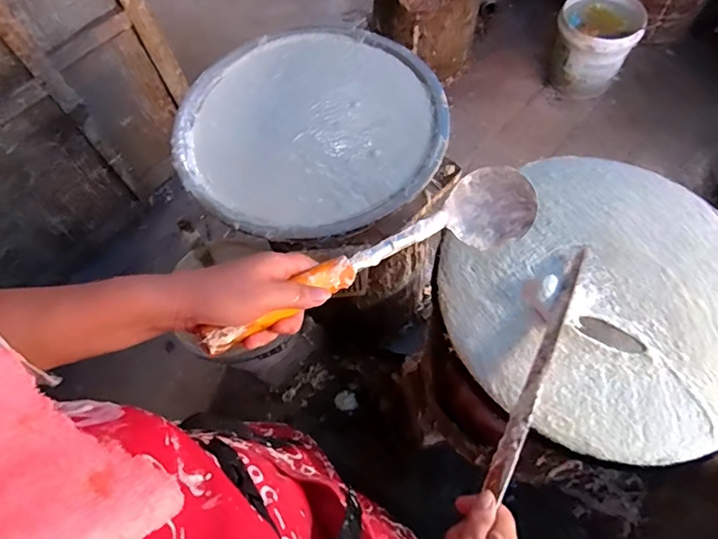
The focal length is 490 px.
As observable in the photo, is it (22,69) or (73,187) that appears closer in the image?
(22,69)

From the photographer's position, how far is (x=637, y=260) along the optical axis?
0.578 m

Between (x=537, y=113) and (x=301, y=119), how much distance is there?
1.215 meters

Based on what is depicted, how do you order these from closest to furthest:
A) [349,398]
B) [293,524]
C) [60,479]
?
[60,479], [293,524], [349,398]

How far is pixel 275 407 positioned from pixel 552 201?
1047 mm

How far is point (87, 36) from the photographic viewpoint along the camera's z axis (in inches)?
52.59

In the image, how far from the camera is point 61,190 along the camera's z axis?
1.440m

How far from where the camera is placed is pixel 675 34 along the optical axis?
1935 mm

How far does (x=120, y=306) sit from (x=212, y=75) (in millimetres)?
812

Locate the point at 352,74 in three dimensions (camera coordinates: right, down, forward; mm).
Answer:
(-12, -401, 1003)

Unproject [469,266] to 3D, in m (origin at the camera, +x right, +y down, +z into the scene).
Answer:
(0.133, -0.003, 0.587)

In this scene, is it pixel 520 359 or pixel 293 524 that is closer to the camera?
pixel 293 524

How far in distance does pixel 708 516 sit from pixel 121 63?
1682 millimetres

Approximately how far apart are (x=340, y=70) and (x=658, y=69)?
170.7 cm

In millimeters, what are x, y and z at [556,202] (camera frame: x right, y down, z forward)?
(252, -85, 624)

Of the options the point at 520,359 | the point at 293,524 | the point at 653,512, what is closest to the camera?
the point at 293,524

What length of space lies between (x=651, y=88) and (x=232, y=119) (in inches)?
74.89

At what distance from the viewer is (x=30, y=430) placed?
21.0 centimetres

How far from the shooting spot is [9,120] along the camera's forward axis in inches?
48.53

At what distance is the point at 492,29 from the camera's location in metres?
2.122

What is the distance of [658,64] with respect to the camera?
6.683 ft

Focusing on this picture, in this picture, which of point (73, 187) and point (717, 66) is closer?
point (73, 187)

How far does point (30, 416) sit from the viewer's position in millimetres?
218
